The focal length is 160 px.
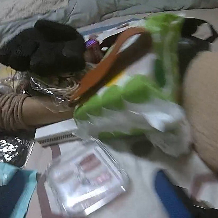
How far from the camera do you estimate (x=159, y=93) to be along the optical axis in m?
0.104

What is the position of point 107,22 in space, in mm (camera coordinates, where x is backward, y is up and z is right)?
(-568, 333, 2)

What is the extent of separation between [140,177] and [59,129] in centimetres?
11.0

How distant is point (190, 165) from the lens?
0.146 metres

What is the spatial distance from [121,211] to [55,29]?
0.254 meters

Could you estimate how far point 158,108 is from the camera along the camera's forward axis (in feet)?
0.346

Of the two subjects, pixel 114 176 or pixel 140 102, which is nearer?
pixel 140 102

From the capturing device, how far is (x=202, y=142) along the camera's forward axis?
130mm

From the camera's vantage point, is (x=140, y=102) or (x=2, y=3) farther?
(x=2, y=3)

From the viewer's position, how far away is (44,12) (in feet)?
1.874

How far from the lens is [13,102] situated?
0.631 ft

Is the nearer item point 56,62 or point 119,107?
point 119,107

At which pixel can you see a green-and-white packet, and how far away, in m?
(129, 102), 0.119 m

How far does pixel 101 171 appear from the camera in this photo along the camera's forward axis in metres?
0.162

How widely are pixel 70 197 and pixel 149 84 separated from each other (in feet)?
0.426

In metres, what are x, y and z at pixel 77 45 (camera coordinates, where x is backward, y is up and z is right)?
(-0.228, 0.096, -0.044)

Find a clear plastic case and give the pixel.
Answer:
(86, 181)

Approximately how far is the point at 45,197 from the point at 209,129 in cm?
17.5

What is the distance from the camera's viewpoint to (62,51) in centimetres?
19.1
